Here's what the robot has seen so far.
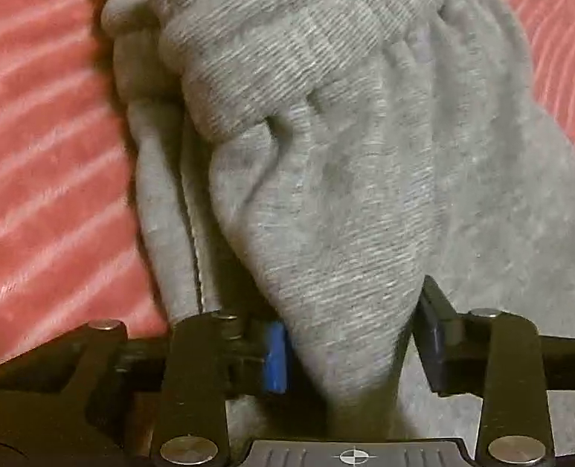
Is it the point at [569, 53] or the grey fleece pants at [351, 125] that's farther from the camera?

The point at [569, 53].

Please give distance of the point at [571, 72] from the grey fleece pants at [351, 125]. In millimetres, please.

About 337 millimetres.

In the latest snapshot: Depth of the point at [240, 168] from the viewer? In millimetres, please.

About 129 millimetres.

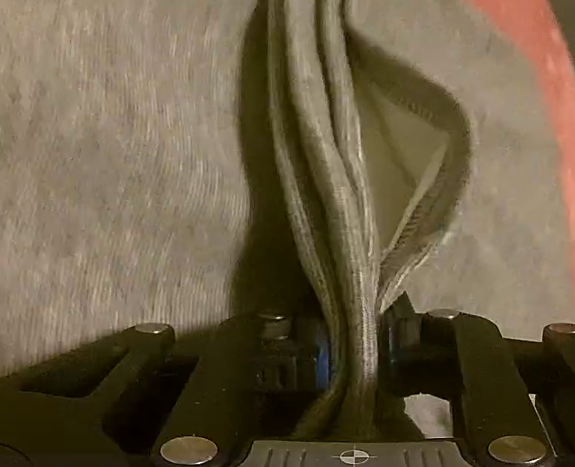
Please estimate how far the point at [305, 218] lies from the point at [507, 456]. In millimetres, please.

About 79 millimetres.

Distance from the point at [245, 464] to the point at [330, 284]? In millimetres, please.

About 63 millimetres.

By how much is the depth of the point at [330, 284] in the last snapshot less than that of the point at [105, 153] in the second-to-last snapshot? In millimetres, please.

29 millimetres.

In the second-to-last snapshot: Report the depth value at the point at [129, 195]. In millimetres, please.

About 155 millimetres.

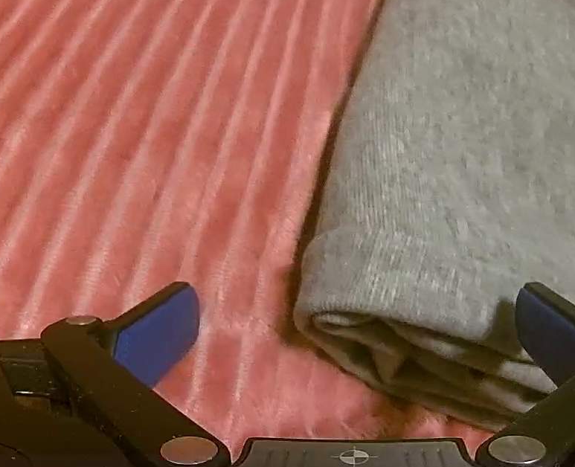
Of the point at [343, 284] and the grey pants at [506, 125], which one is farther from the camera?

The grey pants at [506, 125].

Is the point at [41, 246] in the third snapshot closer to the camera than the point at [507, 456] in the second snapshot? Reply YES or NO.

NO.

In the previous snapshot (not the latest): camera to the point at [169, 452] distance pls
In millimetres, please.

About 69 millimetres.

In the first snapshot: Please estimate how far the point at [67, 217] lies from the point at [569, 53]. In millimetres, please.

About 415 millimetres.

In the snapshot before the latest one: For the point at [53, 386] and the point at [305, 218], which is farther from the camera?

The point at [305, 218].

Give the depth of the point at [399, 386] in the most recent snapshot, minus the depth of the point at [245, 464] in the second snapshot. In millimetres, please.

120 millimetres.

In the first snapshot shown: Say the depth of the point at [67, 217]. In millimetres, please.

About 143 millimetres.

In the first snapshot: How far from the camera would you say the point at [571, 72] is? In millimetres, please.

About 389 millimetres.

